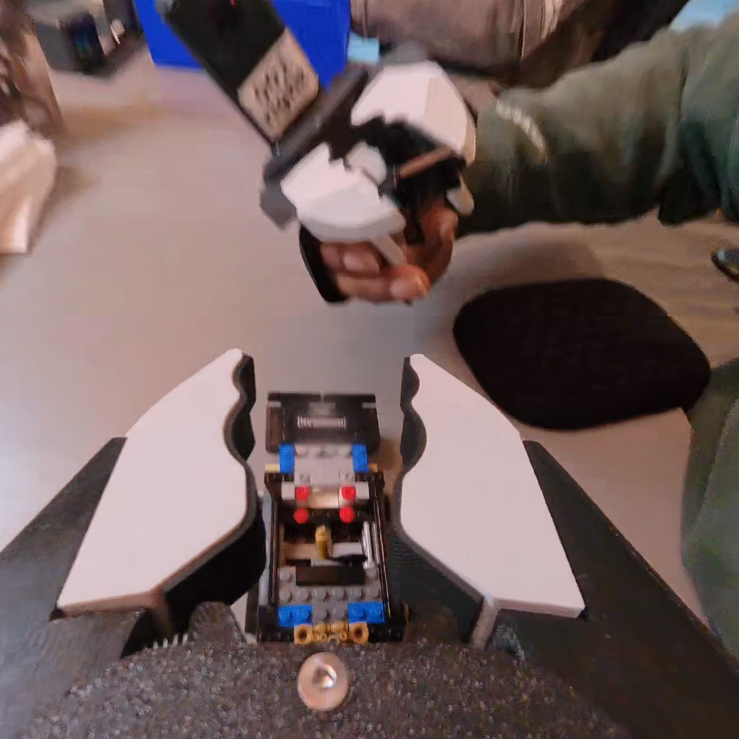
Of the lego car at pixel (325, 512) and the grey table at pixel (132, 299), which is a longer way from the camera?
the grey table
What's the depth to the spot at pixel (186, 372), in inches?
approx. 10.9 inches
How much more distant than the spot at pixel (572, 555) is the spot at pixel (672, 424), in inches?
approx. 9.9 inches
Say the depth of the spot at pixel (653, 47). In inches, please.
approx. 12.9 inches
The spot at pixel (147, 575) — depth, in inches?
approx. 2.3 inches
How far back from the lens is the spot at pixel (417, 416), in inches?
approx. 3.9 inches
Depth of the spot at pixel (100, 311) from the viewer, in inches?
approx. 11.7 inches
